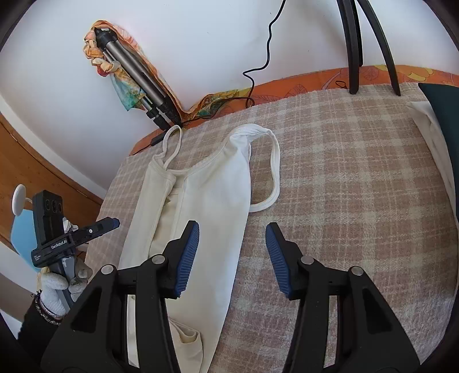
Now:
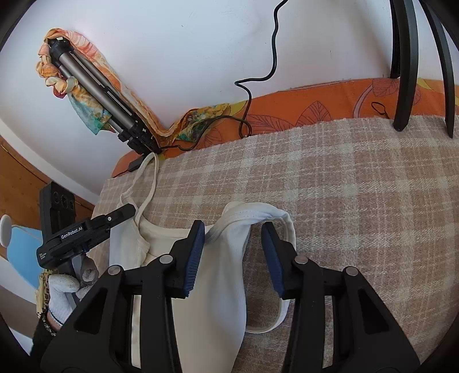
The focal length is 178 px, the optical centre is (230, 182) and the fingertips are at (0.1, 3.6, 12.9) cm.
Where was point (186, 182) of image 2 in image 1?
[207, 137]
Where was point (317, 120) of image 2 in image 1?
[297, 94]
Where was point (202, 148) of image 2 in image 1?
[219, 117]
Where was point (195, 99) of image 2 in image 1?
[212, 87]
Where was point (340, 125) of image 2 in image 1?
[312, 94]
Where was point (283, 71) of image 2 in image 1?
[276, 66]
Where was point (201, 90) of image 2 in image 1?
[218, 79]
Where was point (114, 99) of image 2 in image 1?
[150, 81]
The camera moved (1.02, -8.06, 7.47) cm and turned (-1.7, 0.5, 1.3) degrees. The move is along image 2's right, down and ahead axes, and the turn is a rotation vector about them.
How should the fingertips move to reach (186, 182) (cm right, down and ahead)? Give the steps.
In image 1: (207, 137)
Lens distortion: small
With the camera's turn undone = (207, 137) rotated by (1.7, -0.5, -1.3) degrees = (204, 132)
Disparity in y = 132 − 182 = -50 px
Pixels from centre = 132 − 182 = -50 px
Depth = (focal length × move down − pixels from centre × move ahead) ÷ disparity = (178 × (-8.06) − (-50) × 7.47) ÷ (-50) = (-1434.68 − (-373.5)) ÷ (-50) = -1061.18 ÷ (-50) = 21.2 cm
Right of the camera = (x − centre x) × depth ÷ focal length = (186 − 230) × 21.2 ÷ 178 = -5.2 cm
Down from the camera = (y − centre y) × depth ÷ focal length = (182 − 182) × 21.2 ÷ 178 = 0.0 cm
Offset = (right, down, depth) − fingertips = (-5.2, 0.0, 21.2) − (0.1, 3.6, 12.9) = (-5.3, -3.6, 8.3) cm
Would closing now pinch that exact spot? no
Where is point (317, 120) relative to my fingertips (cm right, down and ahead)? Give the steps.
In image 1: (297, 94)
Lens distortion: too large to triangulate
Estimated depth ≈ 15.5 cm
Right of the camera ≈ 8.7 cm
Down from the camera ≈ -6.2 cm
Offset = (right, down, depth) − fingertips = (8.7, -6.2, 15.5) − (0.1, 3.6, 12.9) = (8.6, -9.8, 2.6) cm
Would closing now pinch that exact spot? no
